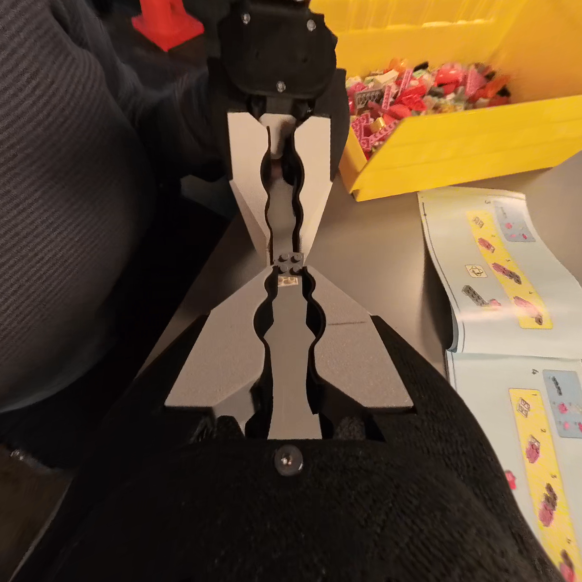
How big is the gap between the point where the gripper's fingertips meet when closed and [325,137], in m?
0.092

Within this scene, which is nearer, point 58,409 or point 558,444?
point 558,444

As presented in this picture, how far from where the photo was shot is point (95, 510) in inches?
1.84

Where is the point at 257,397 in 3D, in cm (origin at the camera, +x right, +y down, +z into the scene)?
(-1.0, 3.1, 7.1)

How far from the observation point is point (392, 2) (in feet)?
0.870

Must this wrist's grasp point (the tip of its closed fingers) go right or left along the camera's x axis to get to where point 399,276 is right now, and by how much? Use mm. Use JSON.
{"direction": "right", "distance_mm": 108}

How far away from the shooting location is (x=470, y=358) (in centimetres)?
21.9

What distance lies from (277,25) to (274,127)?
51 millimetres

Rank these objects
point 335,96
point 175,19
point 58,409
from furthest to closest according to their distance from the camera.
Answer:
point 175,19 > point 58,409 > point 335,96

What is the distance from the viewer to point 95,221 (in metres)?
0.214

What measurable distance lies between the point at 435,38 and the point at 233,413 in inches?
18.39

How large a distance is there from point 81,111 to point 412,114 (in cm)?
33.5

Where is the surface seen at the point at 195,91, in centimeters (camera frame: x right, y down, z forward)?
(-9.5, -19.8, 24.2)

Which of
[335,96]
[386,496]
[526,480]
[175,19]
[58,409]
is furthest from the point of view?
[175,19]

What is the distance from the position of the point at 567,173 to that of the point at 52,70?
1.710ft

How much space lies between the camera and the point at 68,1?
18.7cm

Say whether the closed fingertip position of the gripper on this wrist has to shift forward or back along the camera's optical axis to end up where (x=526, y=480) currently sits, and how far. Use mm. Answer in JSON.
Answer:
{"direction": "forward", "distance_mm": 40}

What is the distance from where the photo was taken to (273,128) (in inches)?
6.87

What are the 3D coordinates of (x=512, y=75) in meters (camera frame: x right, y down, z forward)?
(0.296, -0.288, 0.327)

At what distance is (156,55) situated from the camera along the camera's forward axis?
4.485 ft

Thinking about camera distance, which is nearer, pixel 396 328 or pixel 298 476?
pixel 298 476

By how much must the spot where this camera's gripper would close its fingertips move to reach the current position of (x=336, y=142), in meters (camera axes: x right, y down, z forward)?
(0.031, -0.086, 0.010)

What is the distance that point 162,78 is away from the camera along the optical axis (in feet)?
4.312

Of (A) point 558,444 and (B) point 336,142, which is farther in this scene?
(A) point 558,444

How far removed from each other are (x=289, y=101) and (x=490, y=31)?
36.8 cm

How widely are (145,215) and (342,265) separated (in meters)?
0.223

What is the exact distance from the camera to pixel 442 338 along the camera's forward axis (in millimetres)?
226
